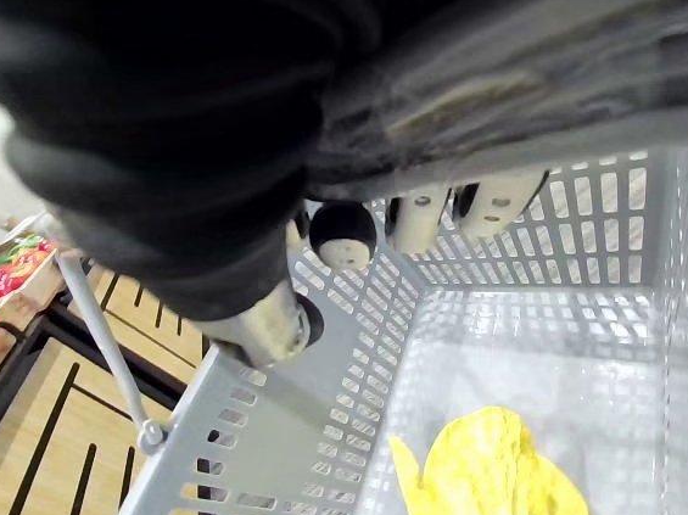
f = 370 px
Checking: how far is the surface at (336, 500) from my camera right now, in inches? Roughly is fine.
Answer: ~11 in
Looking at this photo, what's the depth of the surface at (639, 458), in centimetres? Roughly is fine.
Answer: ~25 cm
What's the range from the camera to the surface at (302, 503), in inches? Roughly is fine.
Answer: ~10 in
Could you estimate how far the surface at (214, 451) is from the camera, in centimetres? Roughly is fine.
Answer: ~19 cm
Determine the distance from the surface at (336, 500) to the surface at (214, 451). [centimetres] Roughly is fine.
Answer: ~13 cm
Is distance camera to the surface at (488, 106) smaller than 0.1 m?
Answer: Yes
